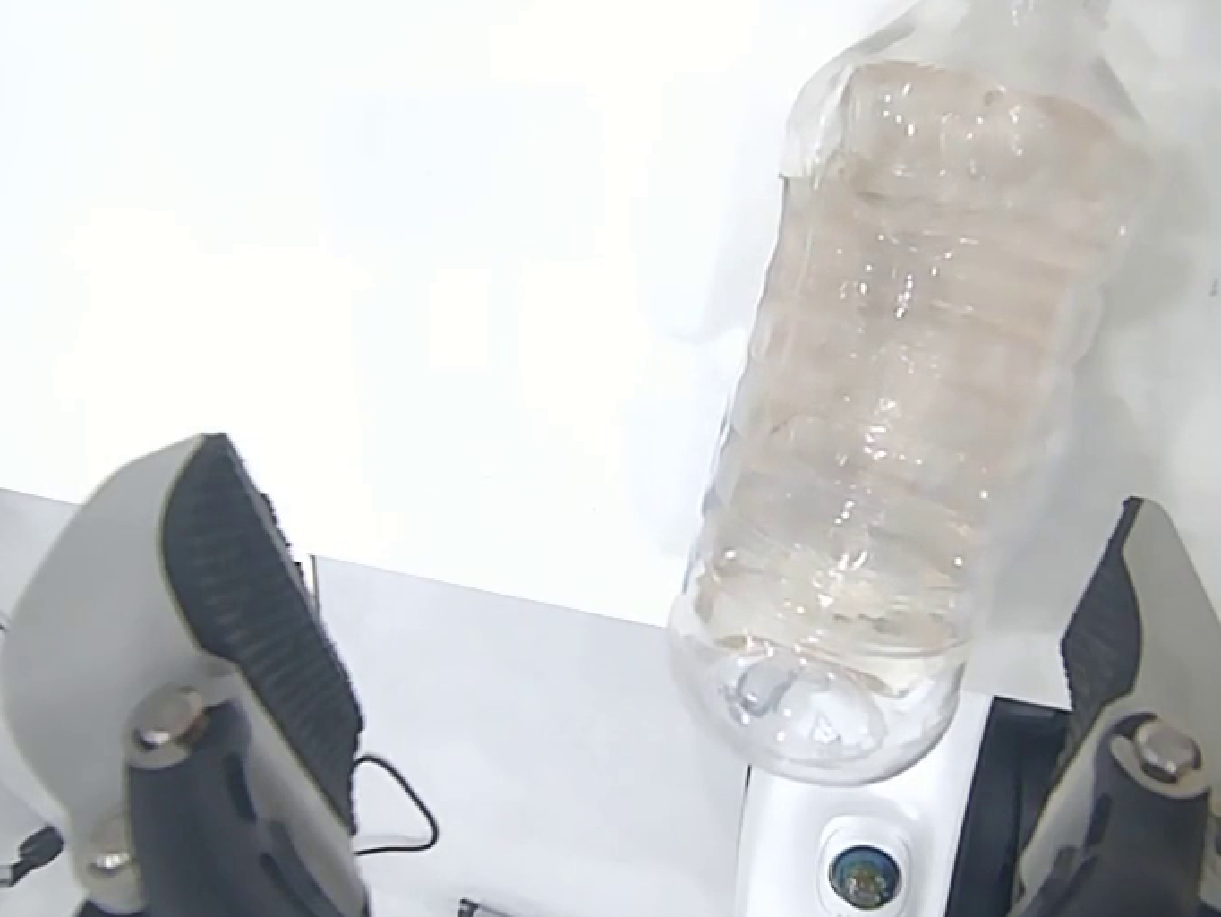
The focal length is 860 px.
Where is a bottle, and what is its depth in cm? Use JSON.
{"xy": [962, 169], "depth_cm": 13.9}
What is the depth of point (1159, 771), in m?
0.08
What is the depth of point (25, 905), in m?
1.41
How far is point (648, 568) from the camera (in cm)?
24.3
